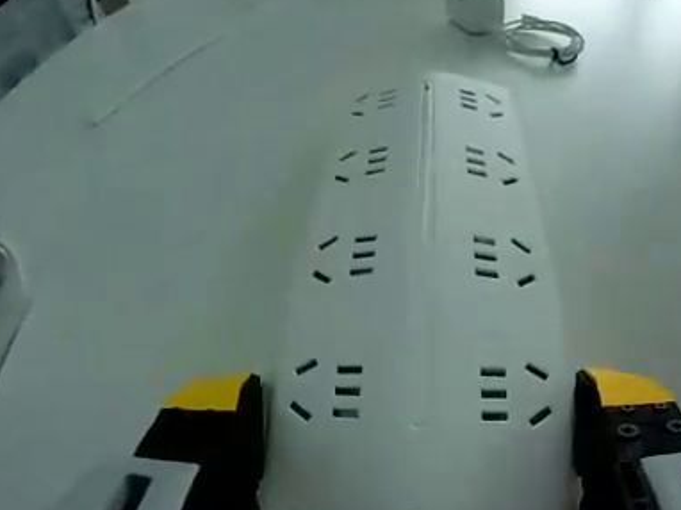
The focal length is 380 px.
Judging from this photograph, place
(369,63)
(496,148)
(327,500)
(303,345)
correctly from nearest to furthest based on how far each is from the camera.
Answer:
(327,500) < (303,345) < (496,148) < (369,63)

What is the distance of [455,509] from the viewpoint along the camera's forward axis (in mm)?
74

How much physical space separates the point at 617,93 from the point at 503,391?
24.4 cm

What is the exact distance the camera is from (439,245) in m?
0.12

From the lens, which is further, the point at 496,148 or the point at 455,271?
the point at 496,148

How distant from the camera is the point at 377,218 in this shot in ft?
0.42

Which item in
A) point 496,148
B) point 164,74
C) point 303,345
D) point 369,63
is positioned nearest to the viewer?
point 303,345

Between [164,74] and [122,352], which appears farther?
[164,74]

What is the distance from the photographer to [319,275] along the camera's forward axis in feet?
0.41

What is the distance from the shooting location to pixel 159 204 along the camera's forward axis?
20.6 cm

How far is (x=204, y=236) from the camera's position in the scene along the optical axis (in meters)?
0.18

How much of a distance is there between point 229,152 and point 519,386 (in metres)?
0.20

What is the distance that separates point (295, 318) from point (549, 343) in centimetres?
7.8

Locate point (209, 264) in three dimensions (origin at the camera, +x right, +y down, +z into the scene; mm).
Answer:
(-63, 6, 175)

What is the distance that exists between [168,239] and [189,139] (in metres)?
0.09

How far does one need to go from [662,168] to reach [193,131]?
0.31m

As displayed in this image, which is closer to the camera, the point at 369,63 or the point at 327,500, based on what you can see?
the point at 327,500

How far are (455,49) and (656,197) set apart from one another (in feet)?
0.63

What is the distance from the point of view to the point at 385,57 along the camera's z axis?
0.26m

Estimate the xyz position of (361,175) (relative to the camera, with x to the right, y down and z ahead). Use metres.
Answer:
(0.008, -0.030, 0.142)

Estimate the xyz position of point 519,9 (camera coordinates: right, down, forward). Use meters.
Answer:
(0.179, -0.255, 0.299)

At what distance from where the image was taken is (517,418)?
86 millimetres

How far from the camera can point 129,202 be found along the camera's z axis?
21.3 centimetres
